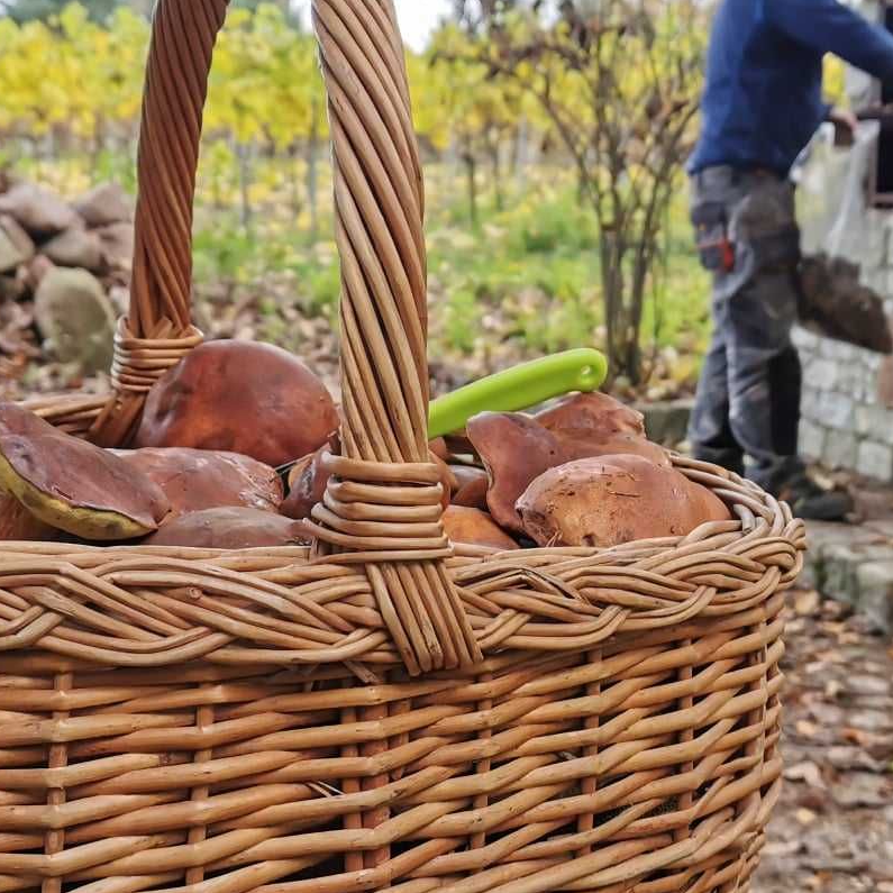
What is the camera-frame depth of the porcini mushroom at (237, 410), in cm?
137.5
